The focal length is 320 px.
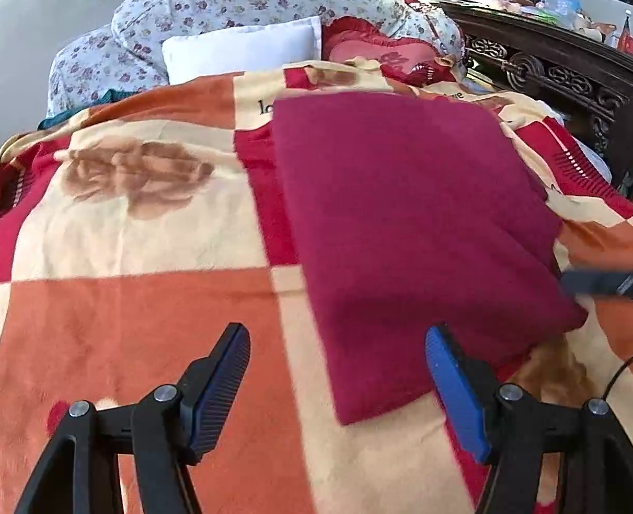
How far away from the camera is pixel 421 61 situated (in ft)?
2.34

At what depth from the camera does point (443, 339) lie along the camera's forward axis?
102 mm

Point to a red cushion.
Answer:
(382, 43)

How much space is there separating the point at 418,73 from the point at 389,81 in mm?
289

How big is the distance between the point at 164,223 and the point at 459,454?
10.35 inches

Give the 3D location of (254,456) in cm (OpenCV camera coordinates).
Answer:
(-3.7, 11.4, 15.6)

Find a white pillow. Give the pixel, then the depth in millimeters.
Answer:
(241,48), 631 millimeters

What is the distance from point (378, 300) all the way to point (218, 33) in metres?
0.81

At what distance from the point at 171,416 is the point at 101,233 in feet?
0.73

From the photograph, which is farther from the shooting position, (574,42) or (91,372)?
(574,42)

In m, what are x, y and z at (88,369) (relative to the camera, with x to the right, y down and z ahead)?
(-0.166, 0.083, 0.179)

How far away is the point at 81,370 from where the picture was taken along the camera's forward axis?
0.582ft

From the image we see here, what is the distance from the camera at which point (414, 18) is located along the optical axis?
2.618ft

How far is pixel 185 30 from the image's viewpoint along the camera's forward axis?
0.64 metres

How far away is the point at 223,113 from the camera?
17.10 inches

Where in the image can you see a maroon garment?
[409,215]

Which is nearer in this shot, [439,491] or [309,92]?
[439,491]

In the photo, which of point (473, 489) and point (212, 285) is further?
point (212, 285)

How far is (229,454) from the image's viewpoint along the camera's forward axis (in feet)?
0.51

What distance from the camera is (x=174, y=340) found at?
200mm
